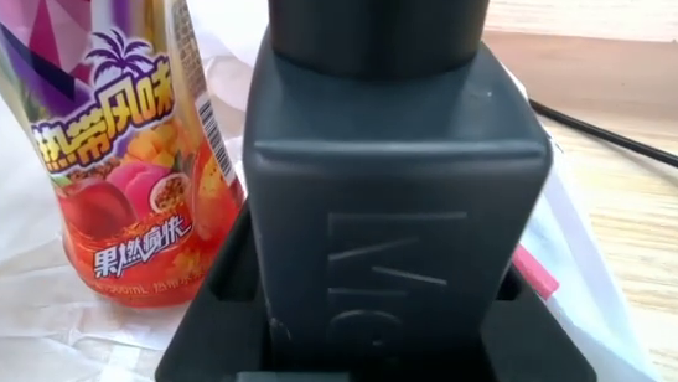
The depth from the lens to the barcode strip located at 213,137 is 5.1 inches.
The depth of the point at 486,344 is 2.8 inches.
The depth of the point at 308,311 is 2.5 inches.
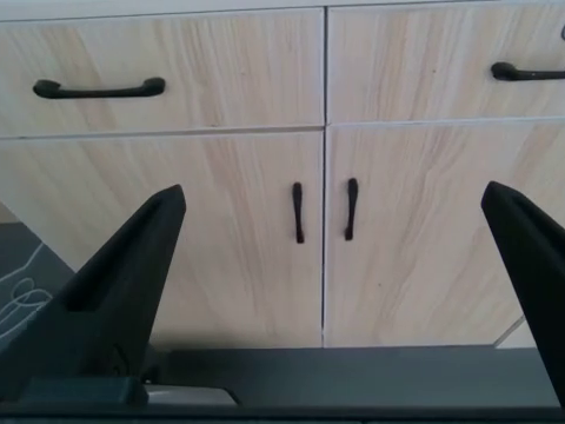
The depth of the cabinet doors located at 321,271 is 28.7 inches.
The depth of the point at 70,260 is 27.6 inches.
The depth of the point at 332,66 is 14.6 inches.
